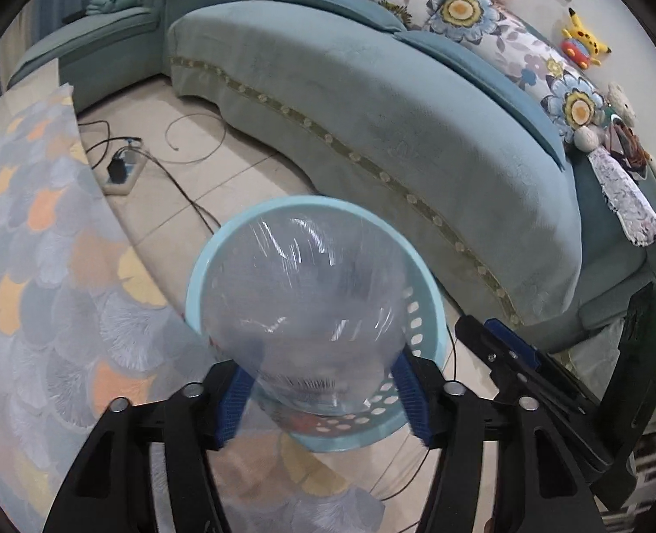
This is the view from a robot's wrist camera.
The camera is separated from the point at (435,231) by 24.2in.
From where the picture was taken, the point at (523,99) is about 21.4in away.
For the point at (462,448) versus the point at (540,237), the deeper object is the point at (540,237).
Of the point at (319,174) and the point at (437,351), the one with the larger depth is the point at (319,174).
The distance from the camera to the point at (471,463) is 1.7in.
